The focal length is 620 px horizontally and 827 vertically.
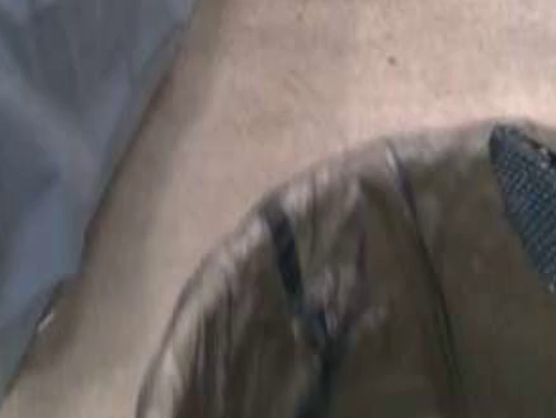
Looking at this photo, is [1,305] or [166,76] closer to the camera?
[1,305]

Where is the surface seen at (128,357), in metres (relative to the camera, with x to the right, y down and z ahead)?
(-0.150, 0.111, 0.613)

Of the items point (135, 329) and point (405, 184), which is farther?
point (135, 329)

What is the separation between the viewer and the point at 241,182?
2.523 ft

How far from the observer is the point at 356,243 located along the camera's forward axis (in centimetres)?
31.1

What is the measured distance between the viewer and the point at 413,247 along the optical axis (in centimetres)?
31.8

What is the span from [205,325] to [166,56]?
0.606 m

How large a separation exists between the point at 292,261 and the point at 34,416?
15.21 inches

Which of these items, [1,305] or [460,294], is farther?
[1,305]

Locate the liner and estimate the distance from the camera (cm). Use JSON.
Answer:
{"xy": [376, 374], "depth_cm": 33.1}

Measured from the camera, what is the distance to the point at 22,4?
47.7 cm

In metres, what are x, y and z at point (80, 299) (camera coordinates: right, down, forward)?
(-0.218, 0.075, 0.662)

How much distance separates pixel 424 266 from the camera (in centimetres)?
32.1

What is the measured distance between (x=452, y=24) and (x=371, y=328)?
722 millimetres

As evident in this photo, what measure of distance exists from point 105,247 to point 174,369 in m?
0.495

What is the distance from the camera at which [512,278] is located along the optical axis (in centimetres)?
31.3

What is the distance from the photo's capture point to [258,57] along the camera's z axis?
94.2 cm

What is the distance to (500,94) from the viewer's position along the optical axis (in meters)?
0.843
